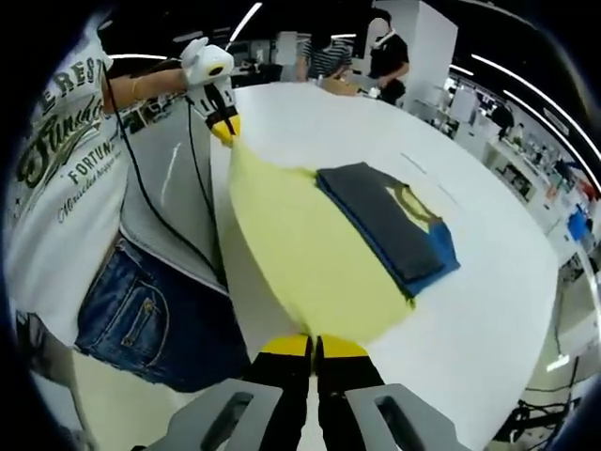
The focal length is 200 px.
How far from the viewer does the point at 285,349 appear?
8.7 centimetres

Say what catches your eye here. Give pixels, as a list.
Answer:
- person (67, 169)

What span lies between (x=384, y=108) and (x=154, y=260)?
1.30m

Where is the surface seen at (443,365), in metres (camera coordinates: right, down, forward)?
(0.190, 0.177, 0.194)

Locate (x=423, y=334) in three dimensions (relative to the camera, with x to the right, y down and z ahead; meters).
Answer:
(0.159, 0.132, 0.227)

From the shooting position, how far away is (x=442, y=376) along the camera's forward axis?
0.603 feet

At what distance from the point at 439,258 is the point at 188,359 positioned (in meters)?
0.43

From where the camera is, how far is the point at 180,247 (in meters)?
0.21

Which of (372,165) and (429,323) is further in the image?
(372,165)

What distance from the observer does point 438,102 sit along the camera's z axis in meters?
1.75

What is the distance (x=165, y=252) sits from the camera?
182 millimetres

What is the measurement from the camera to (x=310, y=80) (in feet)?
4.55

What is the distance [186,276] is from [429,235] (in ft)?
1.33

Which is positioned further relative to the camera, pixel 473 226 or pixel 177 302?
pixel 473 226

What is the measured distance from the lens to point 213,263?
0.28 m

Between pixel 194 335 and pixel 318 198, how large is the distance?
0.978ft

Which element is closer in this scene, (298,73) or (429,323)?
(429,323)

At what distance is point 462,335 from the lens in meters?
0.22
